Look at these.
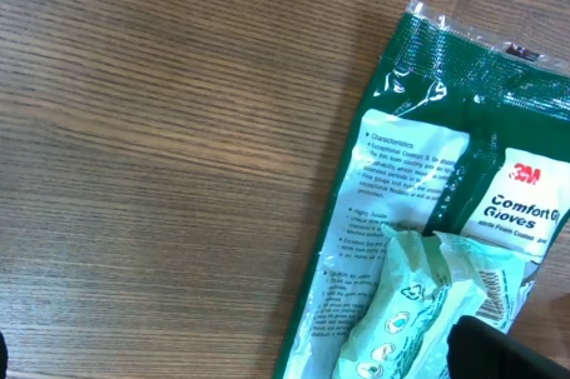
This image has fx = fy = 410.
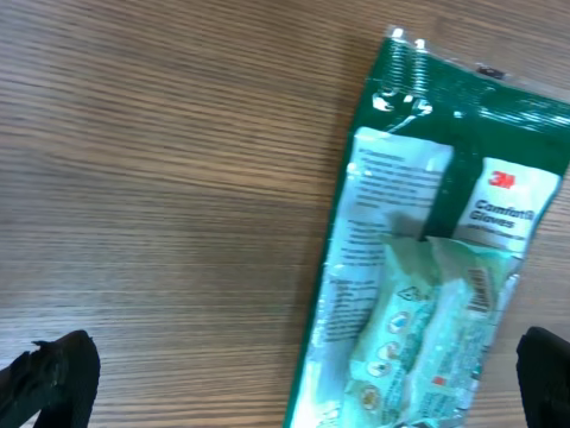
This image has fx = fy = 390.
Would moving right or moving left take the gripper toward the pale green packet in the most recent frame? right
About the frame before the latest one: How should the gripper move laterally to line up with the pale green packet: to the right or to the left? right
